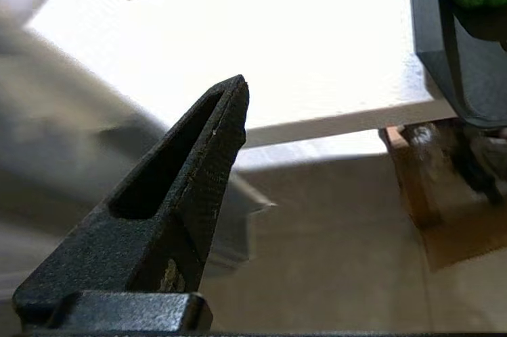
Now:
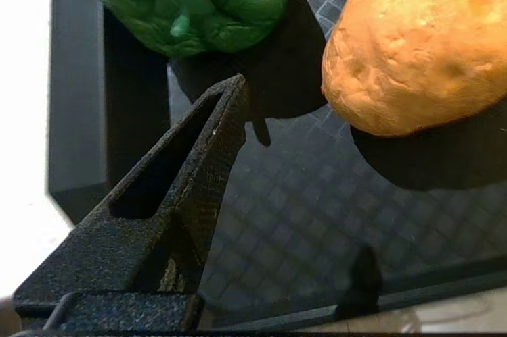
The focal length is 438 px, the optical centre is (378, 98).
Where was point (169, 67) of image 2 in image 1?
[453, 15]
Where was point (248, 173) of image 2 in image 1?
[498, 63]
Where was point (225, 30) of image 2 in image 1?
out of view
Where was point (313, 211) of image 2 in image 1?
out of view
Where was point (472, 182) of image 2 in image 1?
out of view
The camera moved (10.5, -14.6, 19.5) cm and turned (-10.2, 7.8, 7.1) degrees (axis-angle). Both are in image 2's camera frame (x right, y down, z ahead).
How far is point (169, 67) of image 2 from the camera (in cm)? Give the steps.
In image 1: (453, 15)
Lens distortion: small
Without the rotation = (453, 15) rotated by (10.2, -7.8, -7.1) degrees = (379, -73)
Parallax in x = 379 - 169 = 210 px
Pixels from centre = 379 - 378 = 1 px
Depth = (focal length * move right - pixels from centre * move ahead) / parallax = (438 * 10.5 - 1 * 19.5) / 210 = (4599 - 19.5) / 210 = 4579.5 / 210 = 21.8 cm
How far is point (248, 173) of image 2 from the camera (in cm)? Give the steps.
In image 1: (498, 63)
Lens distortion: small
Without the rotation = (498, 63) rotated by (10.2, -7.8, -7.1) degrees = (429, -27)
Parallax in y = -27 - 173 = -200 px
Pixels from centre = -27 - 98 = -125 px
Depth = (focal length * move down - pixels from centre * move ahead) / parallax = (438 * (-14.6) - (-125) * 19.5) / (-200) = (-6394.8 - (-2437.5)) / (-200) = -3957.3 / (-200) = 19.8 cm
